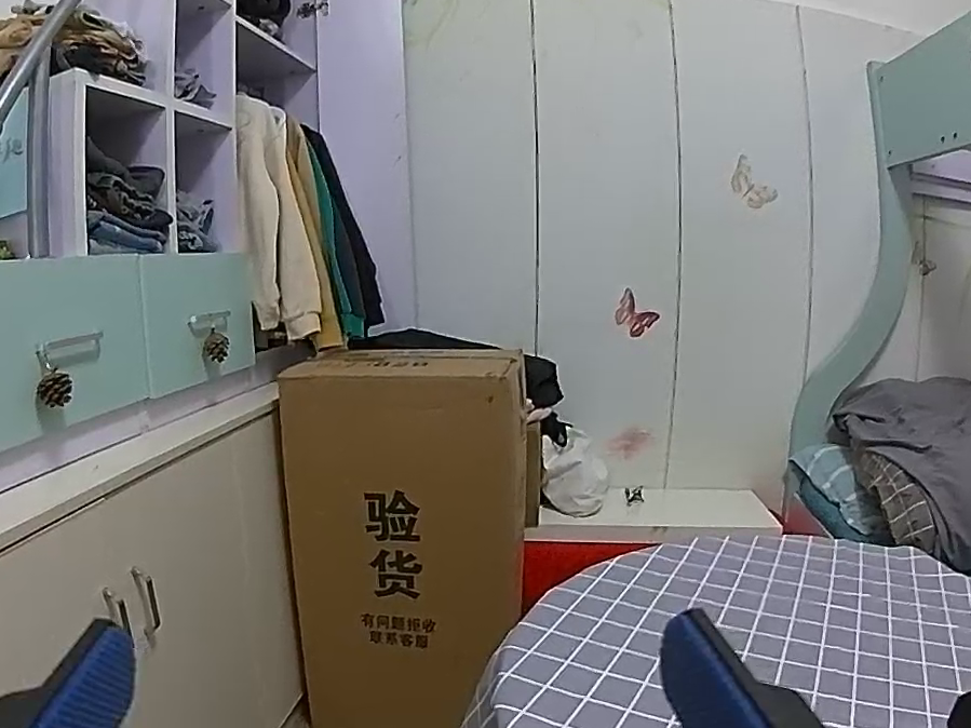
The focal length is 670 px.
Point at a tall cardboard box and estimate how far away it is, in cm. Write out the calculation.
Position in the image: (403, 453)
Edges: (292, 557), (521, 542)
Apparent size = sqrt((521 - 292)^2 + (557 - 542)^2) = 229 px
Physical size: about 45.5 cm
Distance = focal length * physical size / apparent size = 670 * 45.5 / 229 = 133.1 cm
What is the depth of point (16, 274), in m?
0.74
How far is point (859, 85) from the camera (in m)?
1.37
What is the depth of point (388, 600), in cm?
129.7
